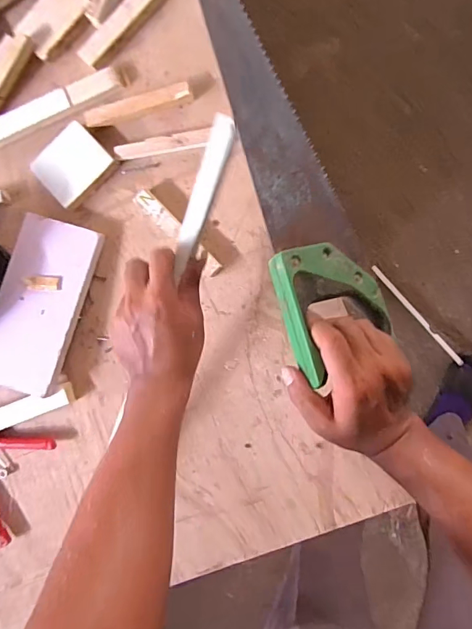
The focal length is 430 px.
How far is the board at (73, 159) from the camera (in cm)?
56.7
